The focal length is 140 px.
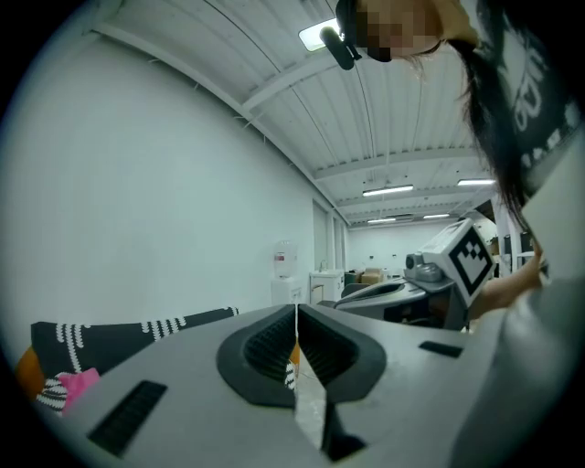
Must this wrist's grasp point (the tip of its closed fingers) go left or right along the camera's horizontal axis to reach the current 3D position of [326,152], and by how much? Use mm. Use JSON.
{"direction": "right", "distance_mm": 575}

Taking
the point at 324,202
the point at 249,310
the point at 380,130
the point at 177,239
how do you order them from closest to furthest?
the point at 177,239
the point at 249,310
the point at 380,130
the point at 324,202

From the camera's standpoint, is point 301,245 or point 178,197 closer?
point 178,197

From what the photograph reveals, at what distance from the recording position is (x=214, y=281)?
1.053m

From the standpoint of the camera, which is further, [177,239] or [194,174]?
[194,174]

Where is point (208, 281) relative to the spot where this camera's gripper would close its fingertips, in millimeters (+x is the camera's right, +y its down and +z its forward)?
(-719, 334, 904)

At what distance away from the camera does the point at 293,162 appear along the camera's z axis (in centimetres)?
220.6

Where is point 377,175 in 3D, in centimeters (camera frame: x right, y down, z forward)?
(189.4, -138.7, 272.2)

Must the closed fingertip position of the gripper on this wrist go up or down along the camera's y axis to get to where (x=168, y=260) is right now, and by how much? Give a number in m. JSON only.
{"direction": "down", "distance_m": 0.119}

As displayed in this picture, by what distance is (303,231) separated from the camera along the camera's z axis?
2.557 meters

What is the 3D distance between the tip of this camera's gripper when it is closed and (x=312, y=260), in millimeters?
2684

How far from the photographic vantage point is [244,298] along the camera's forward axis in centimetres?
129.2

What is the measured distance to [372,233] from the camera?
494.2cm

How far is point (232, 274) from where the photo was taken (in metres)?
1.217

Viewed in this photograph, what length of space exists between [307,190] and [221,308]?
261.1 centimetres

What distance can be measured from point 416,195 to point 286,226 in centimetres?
389.4

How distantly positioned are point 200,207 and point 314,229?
8.453ft

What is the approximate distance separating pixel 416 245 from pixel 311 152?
5.208 meters

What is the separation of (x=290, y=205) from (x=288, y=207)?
7.1 cm

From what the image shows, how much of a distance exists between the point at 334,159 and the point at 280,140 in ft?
3.833

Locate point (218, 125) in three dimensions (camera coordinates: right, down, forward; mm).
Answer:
(-800, -1176, 1130)

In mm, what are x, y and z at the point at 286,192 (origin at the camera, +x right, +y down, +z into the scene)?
(-120, -699, 2161)

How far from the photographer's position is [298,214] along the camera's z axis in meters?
2.432

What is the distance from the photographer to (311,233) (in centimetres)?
281.5

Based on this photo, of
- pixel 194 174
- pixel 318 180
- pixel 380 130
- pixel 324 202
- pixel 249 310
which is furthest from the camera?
pixel 324 202

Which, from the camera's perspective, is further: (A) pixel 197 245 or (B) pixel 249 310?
(B) pixel 249 310

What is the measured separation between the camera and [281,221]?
199.0cm
